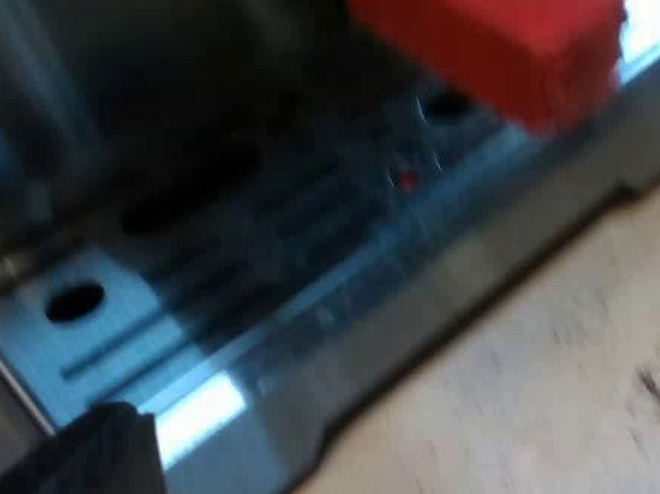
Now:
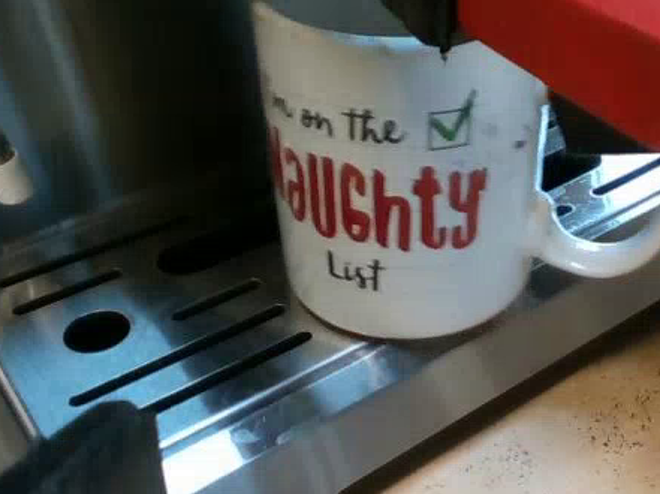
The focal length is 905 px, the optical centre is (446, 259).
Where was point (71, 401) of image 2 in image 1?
[62, 374]
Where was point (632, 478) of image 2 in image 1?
[595, 367]
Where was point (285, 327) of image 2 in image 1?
[252, 276]
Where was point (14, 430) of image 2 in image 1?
[16, 411]
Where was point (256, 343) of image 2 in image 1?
[228, 296]
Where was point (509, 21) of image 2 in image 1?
[395, 14]
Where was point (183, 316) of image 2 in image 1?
[155, 278]
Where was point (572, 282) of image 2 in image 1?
[519, 194]
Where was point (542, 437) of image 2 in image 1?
[510, 341]
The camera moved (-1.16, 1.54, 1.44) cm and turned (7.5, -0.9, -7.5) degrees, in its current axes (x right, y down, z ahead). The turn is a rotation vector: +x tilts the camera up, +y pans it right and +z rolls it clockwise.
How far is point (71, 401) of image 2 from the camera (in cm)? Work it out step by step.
In image 1: (62, 374)
Lens distortion: small
With the camera's turn undone = (62, 374) rotated by (-7.5, 0.9, 7.5) degrees = (51, 444)
Disparity in y = 444 - 401 = 43 px
Pixels from centre = 444 - 259 = 185 px
Depth = (focal length * move down - pixels from centre * move ahead) / disparity = (905 * 1.54 - 185 * 1.44) / 43 = (1393.7 - 266.4) / 43 = 1127.3 / 43 = 26.2 cm
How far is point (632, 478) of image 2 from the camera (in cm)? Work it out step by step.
In image 1: (595, 367)
Lens distortion: small
With the camera's turn undone = (595, 367) rotated by (-7.5, 0.9, 7.5) degrees = (590, 510)
Disparity in x = 590 - 632 = -42 px
Pixels from centre = 590 - 446 = 144 px
Depth = (focal length * move right - pixels from centre * move ahead) / disparity = (905 * (-1.16) - 144 * 1.44) / (-42) = (-1049.8 - 207.36) / (-42) = -1257.16 / (-42) = 29.9 cm
